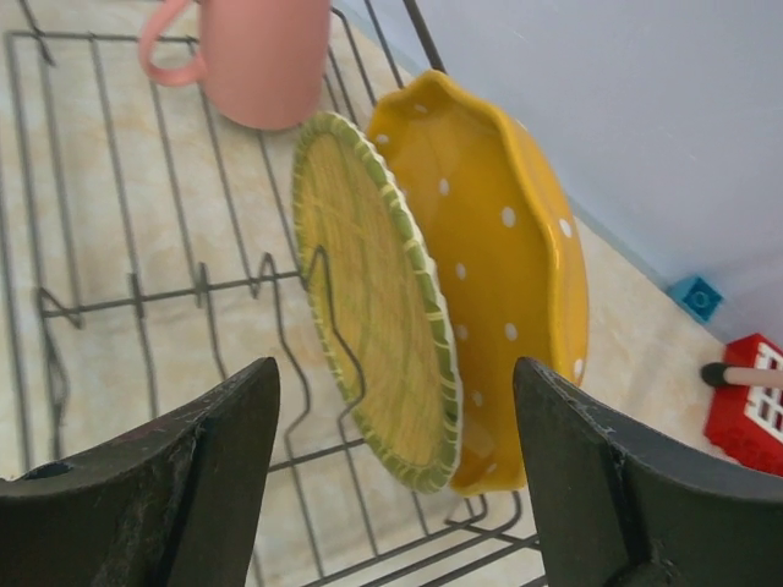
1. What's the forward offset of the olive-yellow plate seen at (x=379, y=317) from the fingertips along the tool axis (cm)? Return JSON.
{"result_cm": 6.5}
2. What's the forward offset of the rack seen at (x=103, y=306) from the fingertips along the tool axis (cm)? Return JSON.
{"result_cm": 11.2}
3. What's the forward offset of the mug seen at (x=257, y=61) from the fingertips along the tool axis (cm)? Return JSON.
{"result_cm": 23.0}
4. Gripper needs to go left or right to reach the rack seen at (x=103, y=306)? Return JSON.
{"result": "left"}
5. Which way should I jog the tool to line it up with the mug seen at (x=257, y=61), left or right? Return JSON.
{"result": "left"}
